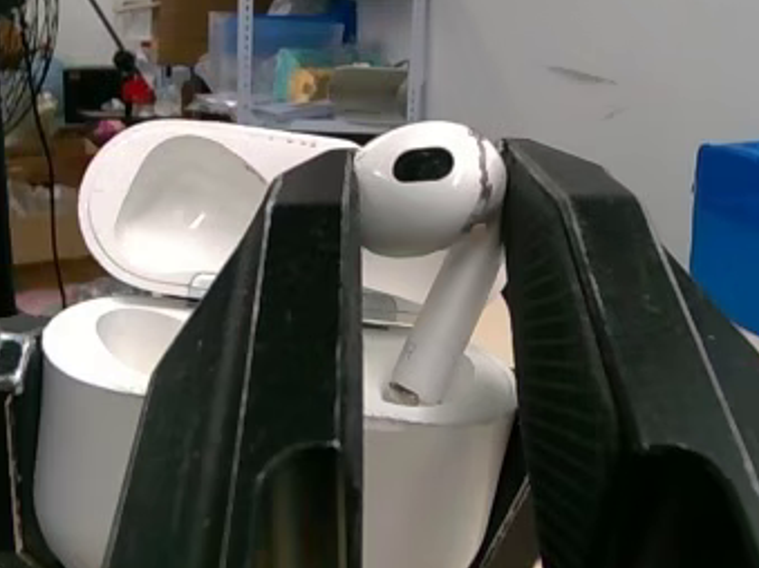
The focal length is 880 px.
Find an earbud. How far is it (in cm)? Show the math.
Pixel: (428, 177)
Edges: (430, 124), (430, 403)
Span in pixels = 403 - 124 = 279 px
Physical span: about 3.1 cm
Depth = focal length * physical span / span in pixels = 880 * 3.1 / 279 = 9.8 cm
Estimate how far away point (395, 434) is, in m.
0.10
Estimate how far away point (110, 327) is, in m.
0.12
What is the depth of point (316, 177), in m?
0.09
